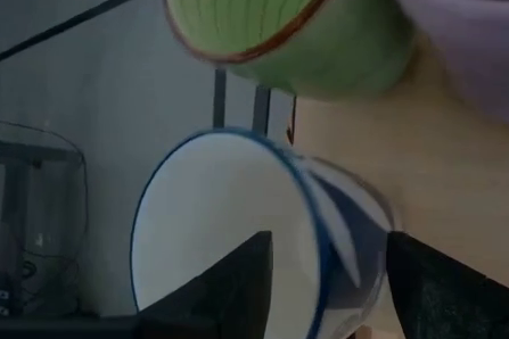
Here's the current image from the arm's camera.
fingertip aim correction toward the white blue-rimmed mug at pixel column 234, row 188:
Left by 0.036m / up by 0.009m.
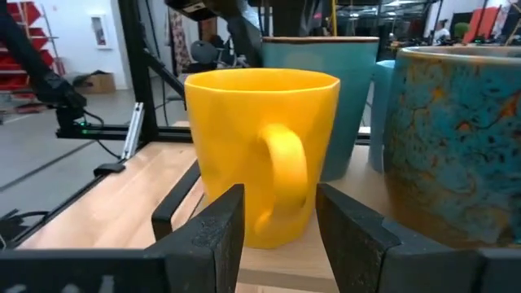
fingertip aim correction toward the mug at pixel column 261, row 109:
Left by 0.009m / up by 0.031m.
